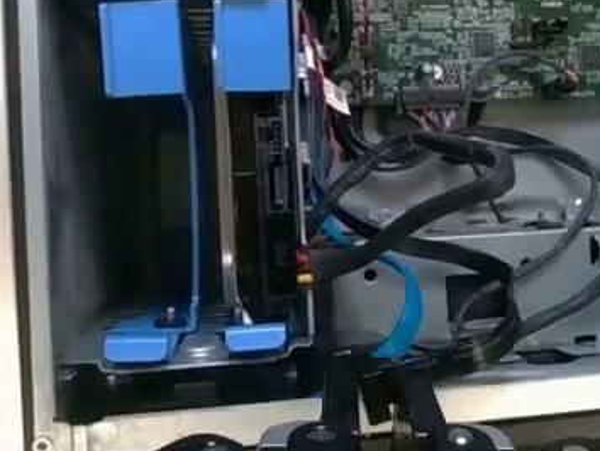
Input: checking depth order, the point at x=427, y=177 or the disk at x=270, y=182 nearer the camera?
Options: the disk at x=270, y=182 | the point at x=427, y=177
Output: the disk at x=270, y=182
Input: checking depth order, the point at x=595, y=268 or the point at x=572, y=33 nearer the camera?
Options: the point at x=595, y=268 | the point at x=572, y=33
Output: the point at x=595, y=268
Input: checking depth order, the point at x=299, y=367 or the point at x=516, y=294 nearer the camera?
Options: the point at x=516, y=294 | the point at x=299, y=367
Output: the point at x=299, y=367
